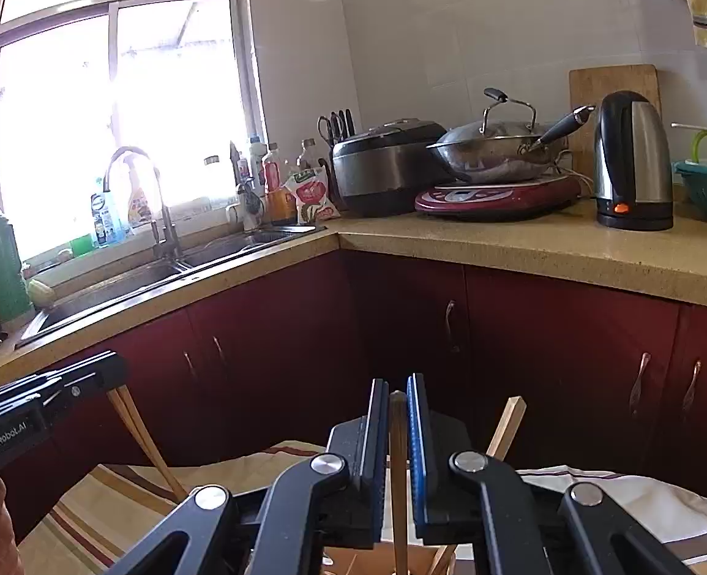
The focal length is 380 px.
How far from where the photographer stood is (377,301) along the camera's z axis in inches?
33.76

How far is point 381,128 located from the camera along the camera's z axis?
94.8 cm

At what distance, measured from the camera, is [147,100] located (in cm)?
113.9

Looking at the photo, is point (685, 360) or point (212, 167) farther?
point (212, 167)

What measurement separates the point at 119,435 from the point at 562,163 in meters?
1.230

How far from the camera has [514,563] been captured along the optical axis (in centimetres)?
4.6

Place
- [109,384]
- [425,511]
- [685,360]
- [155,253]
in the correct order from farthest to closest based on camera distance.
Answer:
1. [155,253]
2. [685,360]
3. [109,384]
4. [425,511]

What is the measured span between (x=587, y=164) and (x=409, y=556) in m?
0.954

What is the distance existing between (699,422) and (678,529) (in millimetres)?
202

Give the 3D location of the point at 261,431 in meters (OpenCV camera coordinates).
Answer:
(-0.223, 0.335, 0.824)

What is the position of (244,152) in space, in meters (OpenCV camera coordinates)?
(-0.400, -0.483, 1.252)

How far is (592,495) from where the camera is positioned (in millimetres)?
58

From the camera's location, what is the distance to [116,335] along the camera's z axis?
0.609 m

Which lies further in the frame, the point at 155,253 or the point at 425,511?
the point at 155,253

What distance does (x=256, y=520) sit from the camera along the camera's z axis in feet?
0.223

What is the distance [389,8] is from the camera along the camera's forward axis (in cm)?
120.2

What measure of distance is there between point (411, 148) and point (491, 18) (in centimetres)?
56.8

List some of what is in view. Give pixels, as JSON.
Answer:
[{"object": "smooth wooden chopstick", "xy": [400, 528]}]
